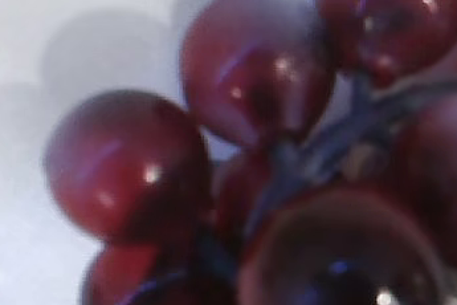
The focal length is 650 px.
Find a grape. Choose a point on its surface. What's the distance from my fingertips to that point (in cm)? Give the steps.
Where the fingertips would meet: pixel (258, 300), depth ≈ 12.1 cm
Grape: pixel (257, 74), depth ≈ 8.2 cm
Ahead = object depth - fingertip depth = 8.2 - 12.1 = -3.9 cm
Right of the fingertips ≈ 0.0 cm
Down from the fingertips ≈ -3.7 cm
Total distance = sqrt(ahead^2 + right^2 + down^2) = sqrt((-3.9)^2 + 0.0^2 + (-3.7)^2) = 5.4 cm
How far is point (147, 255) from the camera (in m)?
0.085
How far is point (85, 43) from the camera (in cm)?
10.1
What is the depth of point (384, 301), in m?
0.063
